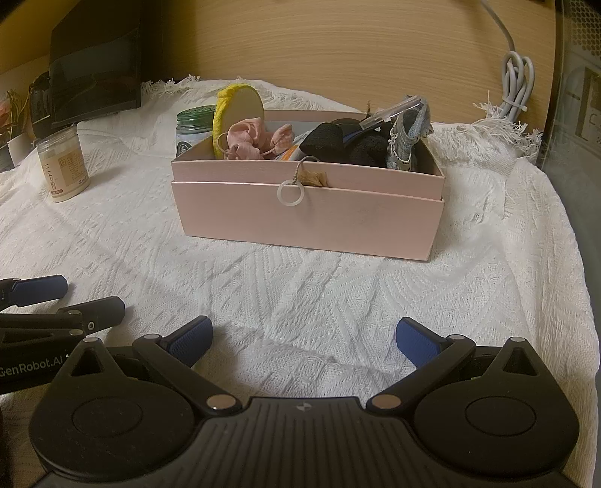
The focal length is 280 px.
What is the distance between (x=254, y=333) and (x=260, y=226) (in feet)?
0.270

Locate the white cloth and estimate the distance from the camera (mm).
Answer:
(338, 293), 174 mm

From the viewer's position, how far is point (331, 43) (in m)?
0.318

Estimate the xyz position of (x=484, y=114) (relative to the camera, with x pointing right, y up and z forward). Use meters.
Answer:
(0.228, 0.181, 0.270)

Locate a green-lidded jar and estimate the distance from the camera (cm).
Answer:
[194, 125], 27.4 cm

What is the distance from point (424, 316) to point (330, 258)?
0.077 meters

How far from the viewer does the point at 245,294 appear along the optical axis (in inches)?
6.81

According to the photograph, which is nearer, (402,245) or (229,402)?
(229,402)

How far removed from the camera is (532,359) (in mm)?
62

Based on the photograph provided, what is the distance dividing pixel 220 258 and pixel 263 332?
74 mm

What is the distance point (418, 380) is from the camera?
0.065 m

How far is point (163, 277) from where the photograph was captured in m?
0.183

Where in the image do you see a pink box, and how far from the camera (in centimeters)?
(312, 218), 18.9 centimeters

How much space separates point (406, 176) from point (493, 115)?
21.4 centimetres

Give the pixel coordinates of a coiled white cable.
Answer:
(516, 86)

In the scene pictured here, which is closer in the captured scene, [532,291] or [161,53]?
[532,291]

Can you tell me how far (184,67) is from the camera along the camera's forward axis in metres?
0.457

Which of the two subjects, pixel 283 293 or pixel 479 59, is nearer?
pixel 283 293

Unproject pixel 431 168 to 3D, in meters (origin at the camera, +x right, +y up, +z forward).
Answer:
(0.091, 0.064, 0.182)

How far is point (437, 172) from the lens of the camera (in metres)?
0.172

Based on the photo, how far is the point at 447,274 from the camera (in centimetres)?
18.4
